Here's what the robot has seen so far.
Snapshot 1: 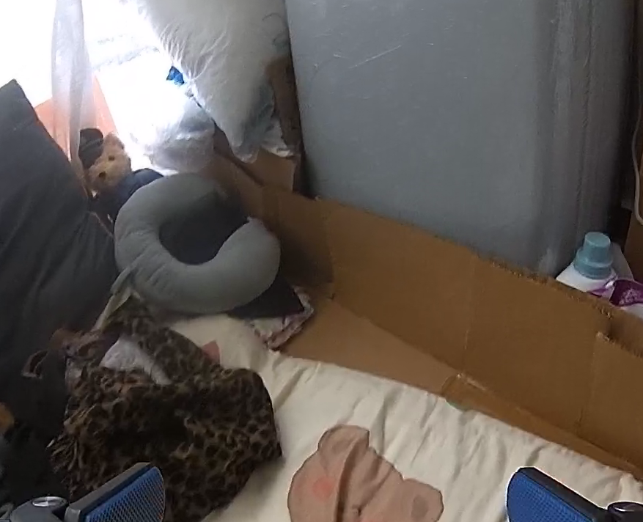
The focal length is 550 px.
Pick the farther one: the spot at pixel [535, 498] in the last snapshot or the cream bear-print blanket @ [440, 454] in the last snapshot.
the cream bear-print blanket @ [440, 454] in the last snapshot
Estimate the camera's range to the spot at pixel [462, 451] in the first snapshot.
67.2 cm
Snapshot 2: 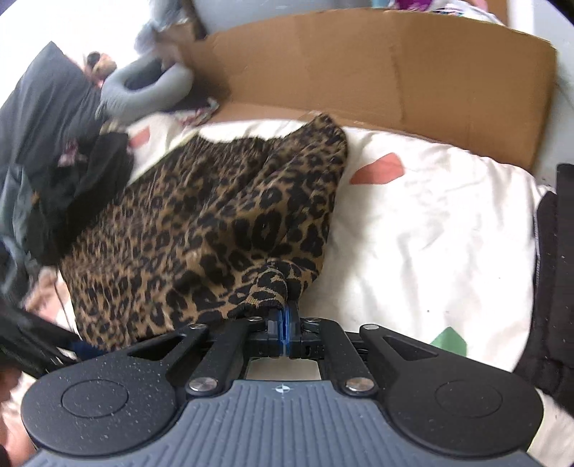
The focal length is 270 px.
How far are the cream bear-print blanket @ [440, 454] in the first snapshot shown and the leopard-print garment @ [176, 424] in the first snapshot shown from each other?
34.0 cm
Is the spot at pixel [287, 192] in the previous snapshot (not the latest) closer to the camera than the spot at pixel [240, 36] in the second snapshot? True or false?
false
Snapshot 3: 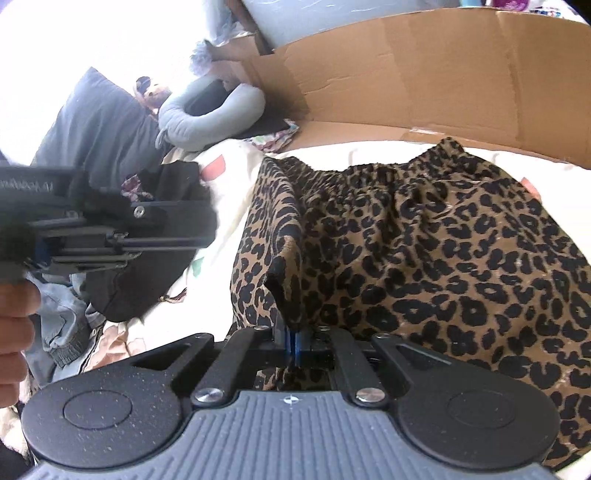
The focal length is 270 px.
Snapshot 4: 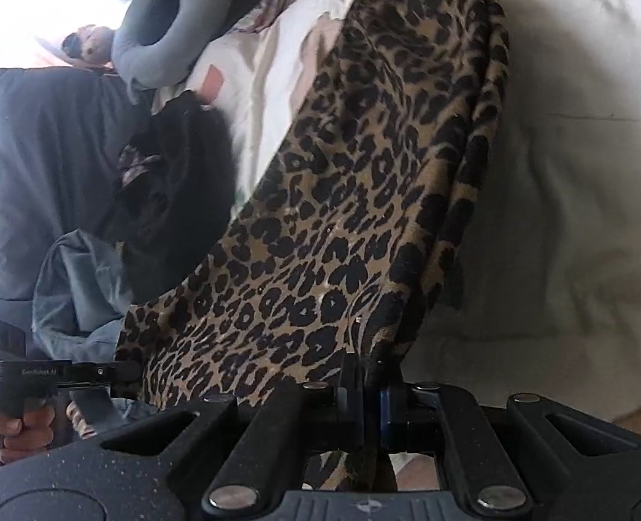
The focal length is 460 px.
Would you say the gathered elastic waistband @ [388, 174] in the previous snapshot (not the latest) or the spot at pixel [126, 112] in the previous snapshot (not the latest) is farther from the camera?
the spot at pixel [126, 112] in the previous snapshot (not the latest)
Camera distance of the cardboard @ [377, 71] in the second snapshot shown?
32.6 cm
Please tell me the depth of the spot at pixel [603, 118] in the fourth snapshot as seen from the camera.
19.9 cm
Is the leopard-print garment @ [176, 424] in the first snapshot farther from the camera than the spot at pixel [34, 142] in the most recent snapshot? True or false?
false
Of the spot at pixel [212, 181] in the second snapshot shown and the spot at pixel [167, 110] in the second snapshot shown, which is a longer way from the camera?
the spot at pixel [167, 110] in the second snapshot shown
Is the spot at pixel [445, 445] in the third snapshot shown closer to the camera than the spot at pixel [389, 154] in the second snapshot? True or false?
true
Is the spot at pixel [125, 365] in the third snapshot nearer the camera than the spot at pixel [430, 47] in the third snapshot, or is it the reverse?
the spot at pixel [125, 365] in the third snapshot
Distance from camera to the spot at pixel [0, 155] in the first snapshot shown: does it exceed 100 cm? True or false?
false
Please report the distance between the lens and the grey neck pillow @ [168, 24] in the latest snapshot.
74.3 cm
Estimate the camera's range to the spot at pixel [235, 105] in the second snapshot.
63.3 cm
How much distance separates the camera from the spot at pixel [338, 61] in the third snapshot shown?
42.5 cm
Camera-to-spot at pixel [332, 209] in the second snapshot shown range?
27.7 cm
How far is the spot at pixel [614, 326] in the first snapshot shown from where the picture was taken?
57.8 cm
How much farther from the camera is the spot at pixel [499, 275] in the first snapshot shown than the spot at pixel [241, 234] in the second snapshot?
42.7 cm
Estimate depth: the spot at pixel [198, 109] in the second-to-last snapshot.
58.9 cm
